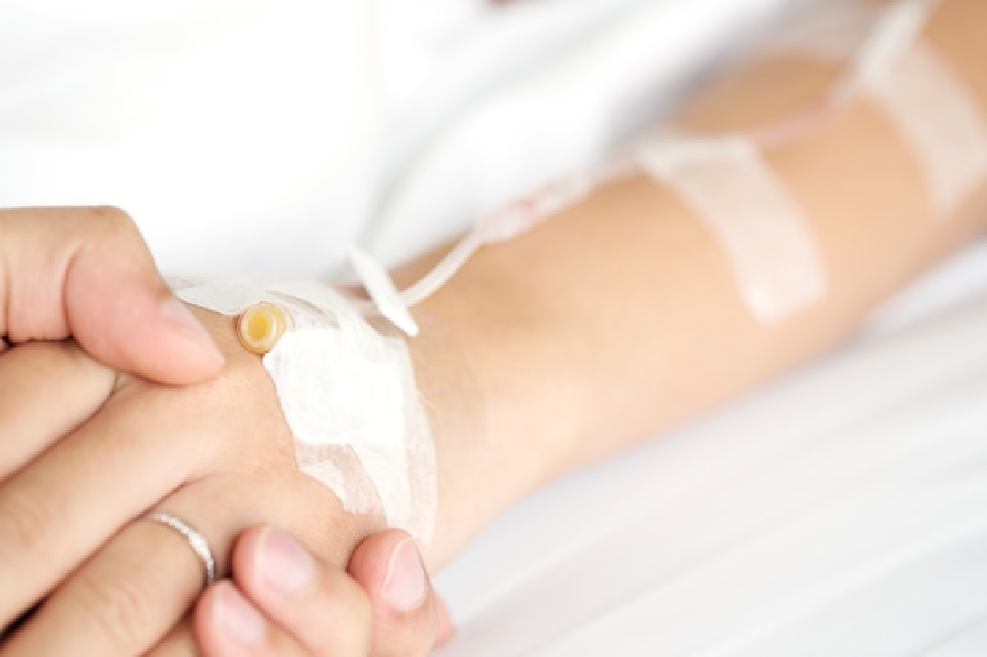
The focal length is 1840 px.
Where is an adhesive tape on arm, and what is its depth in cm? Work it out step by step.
Pixel: (344, 396)
Edge pixels: (256, 276), (432, 528)
Apparent size = √((432 − 256)² + (528 − 276)²) = 307 px
True size ≈ 7.2 cm
Distance from the camera = focal length × true size / apparent size = 1840 × 7.2 / 307 = 43.2 cm
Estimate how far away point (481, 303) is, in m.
0.51
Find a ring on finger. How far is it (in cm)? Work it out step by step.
Pixel: (191, 539)
Edge pixels: (160, 511), (215, 580)
Apparent size = √((215 − 160)² + (580 − 511)²) = 88 px
True size ≈ 1.9 cm
Distance from the camera = focal length × true size / apparent size = 1840 × 1.9 / 88 = 39.7 cm
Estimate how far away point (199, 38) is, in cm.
52.8
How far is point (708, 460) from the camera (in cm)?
53.3
